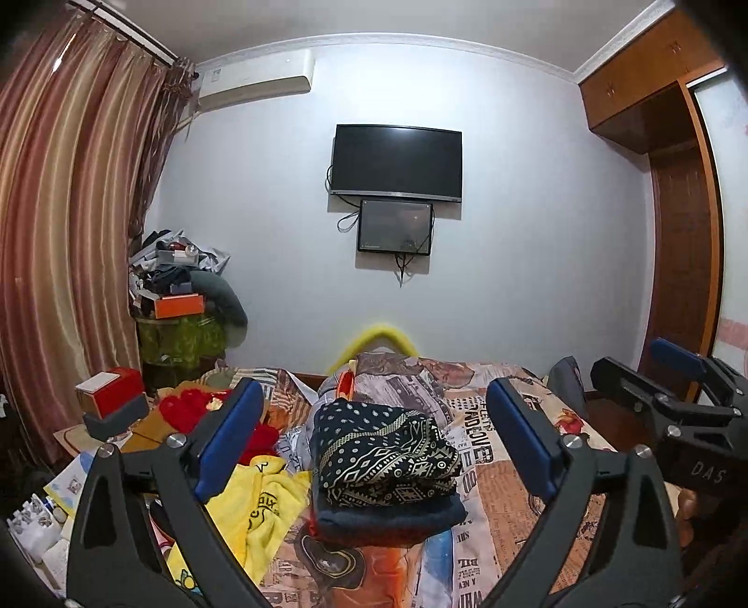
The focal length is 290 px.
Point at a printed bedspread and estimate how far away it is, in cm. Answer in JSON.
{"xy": [491, 505], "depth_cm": 36.6}
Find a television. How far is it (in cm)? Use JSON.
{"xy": [396, 162], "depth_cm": 145.0}
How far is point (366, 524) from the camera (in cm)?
31.7
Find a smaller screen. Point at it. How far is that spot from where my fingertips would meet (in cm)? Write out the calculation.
Where the fingertips would meet: at (374, 376), depth ≈ 13.1 cm
Smaller screen: at (394, 233), depth ≈ 150.0 cm
Ahead = object depth − fingertip depth = 150.0 − 13.1 = 136.9 cm
Right of the fingertips ≈ 10.2 cm
Down from the fingertips ≈ -39.9 cm
Total distance = √(ahead² + right² + down²) = √(136.9² + 10.2² + (-39.9)²) = 143.0 cm
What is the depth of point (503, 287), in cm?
159.2
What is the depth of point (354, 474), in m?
0.323
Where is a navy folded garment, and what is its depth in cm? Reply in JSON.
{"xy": [388, 517], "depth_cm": 32.8}
